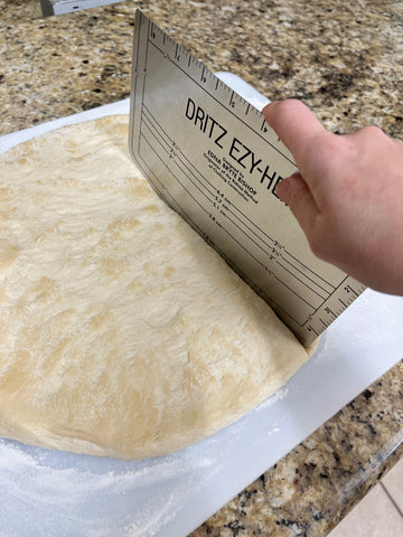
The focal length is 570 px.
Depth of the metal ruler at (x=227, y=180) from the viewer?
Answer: It's roughly 34.4 cm from the lens.
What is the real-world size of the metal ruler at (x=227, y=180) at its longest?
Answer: Somewhere around 22.0 cm.
